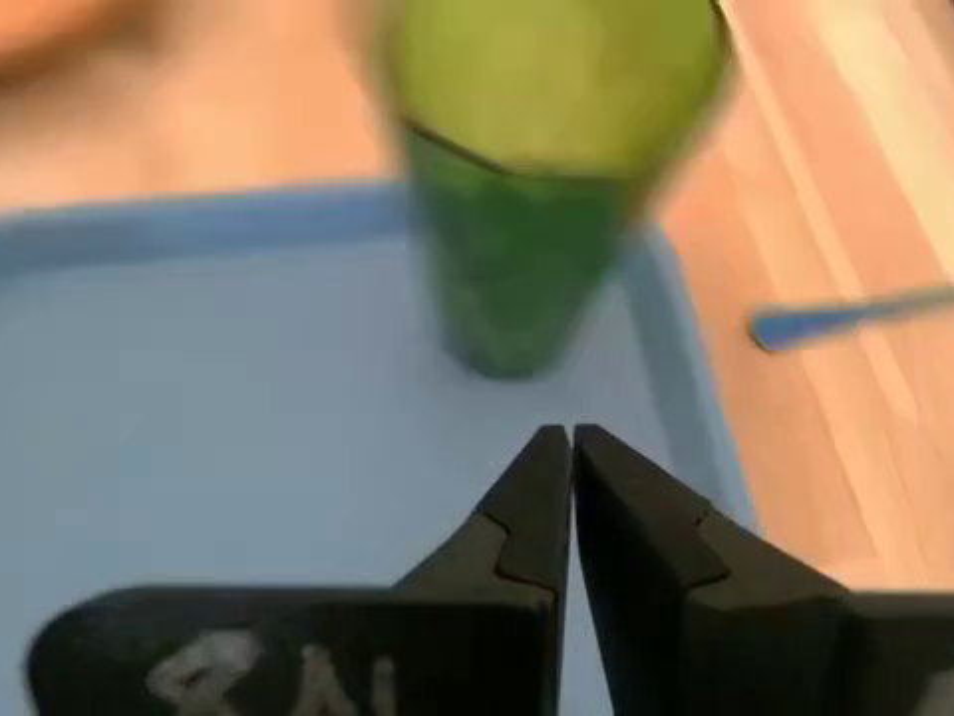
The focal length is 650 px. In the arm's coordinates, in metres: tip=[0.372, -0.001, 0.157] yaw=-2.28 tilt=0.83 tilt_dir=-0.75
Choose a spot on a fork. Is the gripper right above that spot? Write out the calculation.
Fork: at (899, 299)
Where the gripper would land: (505, 590)
Offset right in the picture: about 0.195 m
Offset up in the picture: about 0.138 m
Picture right, in the arm's axes = (cos(yaw), sin(yaw)) = (cos(-2.28), sin(-2.28)) = (-0.651, -0.759)
Picture up, in the arm's axes = (-sin(yaw), cos(yaw)) = (0.759, -0.651)
Move = offset right * picture right + offset up * picture up = 0.195 * (-0.651, -0.759) + 0.138 * (0.759, -0.651) = (-0.022, -0.238) m
Target = tip + move = (0.372, -0.001) + (-0.022, -0.238) = (0.350, -0.239) m
Distance to move = sqrt((-0.022)^2 + (-0.238)^2) = 0.239 m
Lined up (within 0.02 m)? 0.239 >= 0.02, so no
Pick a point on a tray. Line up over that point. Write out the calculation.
Tray: at (163, 398)
Where the gripper would land: (505, 590)
Offset right in the picture: about -0.146 m
Offset up in the picture: about 0.075 m
Picture right, in the arm's axes = (cos(yaw), sin(yaw)) = (cos(-2.28), sin(-2.28)) = (-0.651, -0.759)
Picture up, in the arm's axes = (-sin(yaw), cos(yaw)) = (0.759, -0.651)
Move = offset right * picture right + offset up * picture up = -0.146 * (-0.651, -0.759) + 0.075 * (0.759, -0.651) = (0.152, 0.062) m
Target = tip + move = (0.372, -0.001) + (0.152, 0.062) = (0.524, 0.061) m
Distance to move = sqrt(0.152^2 + 0.062^2) = 0.164 m
Lined up to begin with (within 0.02 m)? 0.164 >= 0.02, so no
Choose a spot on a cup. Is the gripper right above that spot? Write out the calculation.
Cup: at (531, 219)
Where the gripper would land: (505, 590)
Offset right in the picture: about -0.002 m
Offset up in the picture: about 0.072 m
Picture right, in the arm's axes = (cos(yaw), sin(yaw)) = (cos(-2.28), sin(-2.28)) = (-0.651, -0.759)
Picture up, in the arm's axes = (-sin(yaw), cos(yaw)) = (0.759, -0.651)
Move = offset right * picture right + offset up * picture up = -0.002 * (-0.651, -0.759) + 0.072 * (0.759, -0.651) = (0.056, -0.045) m
Target = tip + move = (0.372, -0.001) + (0.056, -0.045) = (0.428, -0.046) m
Distance to move = sqrt(0.056^2 + (-0.045)^2) = 0.072 m
Lined up (within 0.02 m)? 0.072 >= 0.02, so no
